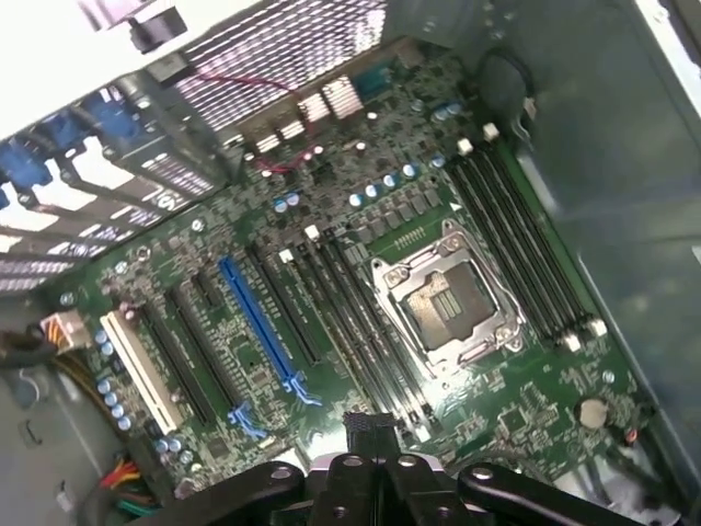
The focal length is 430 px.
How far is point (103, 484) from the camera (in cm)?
24.1
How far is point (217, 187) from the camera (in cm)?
28.3
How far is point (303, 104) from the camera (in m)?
0.27
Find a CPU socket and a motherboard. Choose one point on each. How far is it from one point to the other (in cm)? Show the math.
CPU socket: pixel (444, 296), depth ≈ 29.4 cm
Motherboard: pixel (390, 273), depth ≈ 28.9 cm
Gap across the image ≈ 4.0 cm
Depth gap = 29.4 - 28.9 = 0.5 cm
Total distance = √(gap across the image² + depth gap²) = √(4.0² + 0.5²) = 4.0 cm
